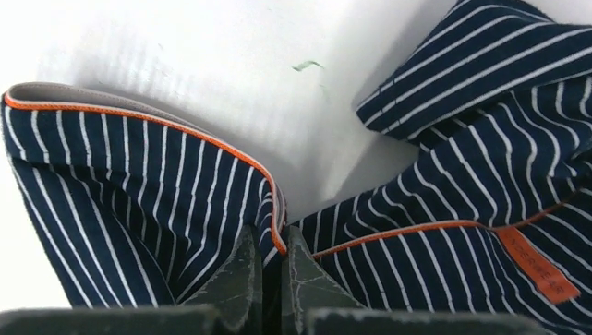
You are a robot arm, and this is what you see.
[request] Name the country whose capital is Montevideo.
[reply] Montevideo is the capital of Uruguay.
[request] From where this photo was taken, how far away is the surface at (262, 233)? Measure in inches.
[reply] Around 5.0 inches.
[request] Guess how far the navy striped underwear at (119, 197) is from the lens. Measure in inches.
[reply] Its depth is about 5.4 inches.
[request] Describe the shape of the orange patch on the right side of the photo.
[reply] The orange patch is roughly rectangular.
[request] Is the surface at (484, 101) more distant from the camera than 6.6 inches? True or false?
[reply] False.
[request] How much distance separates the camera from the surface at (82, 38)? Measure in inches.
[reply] Its depth is about 5.4 inches.
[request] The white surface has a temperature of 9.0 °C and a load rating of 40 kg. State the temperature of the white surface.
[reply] The white surface has a temperature of 9.0 °C.
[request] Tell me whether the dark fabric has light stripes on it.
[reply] Yes, the dark fabric has light stripes.
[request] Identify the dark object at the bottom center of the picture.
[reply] It is a pair of gripper jaws.
